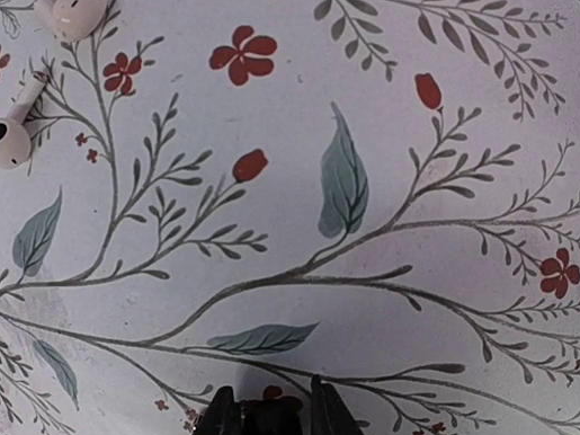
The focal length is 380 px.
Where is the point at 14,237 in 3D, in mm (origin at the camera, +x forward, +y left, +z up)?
(103, 90, -7)

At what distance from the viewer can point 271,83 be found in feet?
0.304

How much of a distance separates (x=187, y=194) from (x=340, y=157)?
4.0 centimetres

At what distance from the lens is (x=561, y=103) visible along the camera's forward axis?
0.086 m

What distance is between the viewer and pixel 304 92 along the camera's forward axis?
0.092 metres

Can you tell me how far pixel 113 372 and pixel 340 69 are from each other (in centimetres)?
10.8

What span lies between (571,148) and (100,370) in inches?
6.01

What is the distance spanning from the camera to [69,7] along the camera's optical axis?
83 mm

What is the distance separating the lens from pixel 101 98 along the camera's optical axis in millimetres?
97

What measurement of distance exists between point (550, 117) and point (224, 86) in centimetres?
8.9

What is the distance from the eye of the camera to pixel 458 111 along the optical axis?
3.50 inches

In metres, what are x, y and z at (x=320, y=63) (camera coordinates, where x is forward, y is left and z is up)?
(0.091, -0.008, 0.039)

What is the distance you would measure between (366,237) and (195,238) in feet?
0.142

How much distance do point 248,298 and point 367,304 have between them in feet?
0.100

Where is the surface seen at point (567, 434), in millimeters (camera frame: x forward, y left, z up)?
(91, -92, -72)

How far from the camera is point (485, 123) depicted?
88mm

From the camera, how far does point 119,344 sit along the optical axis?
3.99 inches

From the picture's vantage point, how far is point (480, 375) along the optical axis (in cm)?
9.2
